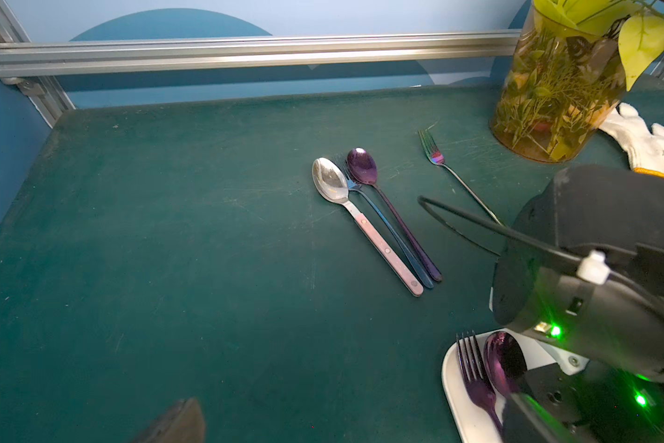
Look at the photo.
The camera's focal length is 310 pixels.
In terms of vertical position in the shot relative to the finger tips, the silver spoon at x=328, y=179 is further up.
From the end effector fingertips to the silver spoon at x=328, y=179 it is 31.4 centimetres.
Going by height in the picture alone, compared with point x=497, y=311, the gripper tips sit lower.
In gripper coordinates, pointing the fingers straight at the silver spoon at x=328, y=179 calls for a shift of 3.0 centimetres left and 4.7 centimetres down.
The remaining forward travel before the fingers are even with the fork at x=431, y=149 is 39.0 centimetres.
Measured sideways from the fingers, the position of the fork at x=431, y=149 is 11.5 centimetres right.
